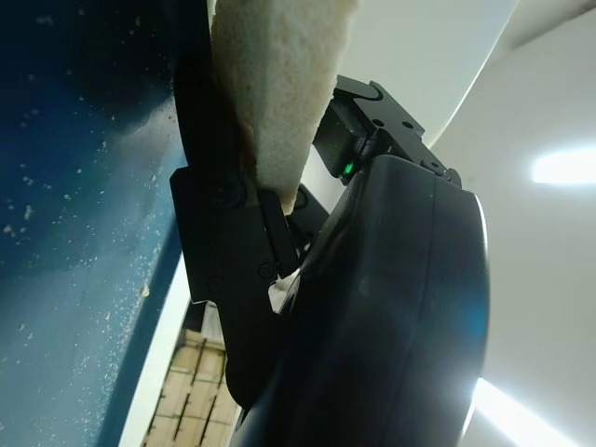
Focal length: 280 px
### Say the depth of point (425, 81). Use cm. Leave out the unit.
22.5

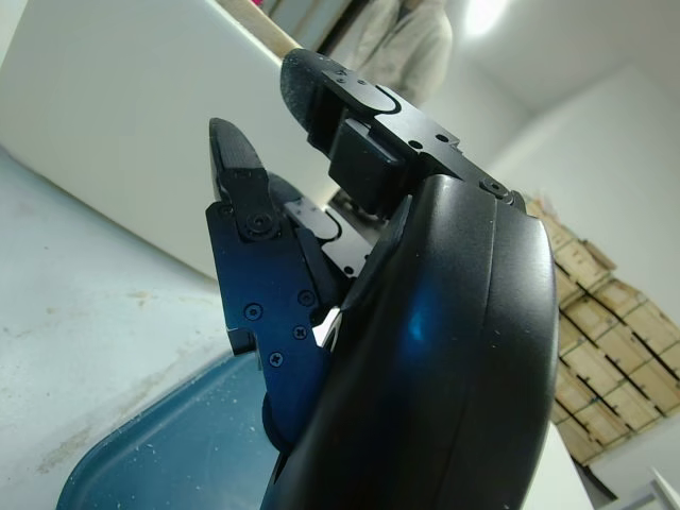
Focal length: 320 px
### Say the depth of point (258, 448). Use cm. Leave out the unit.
18.4

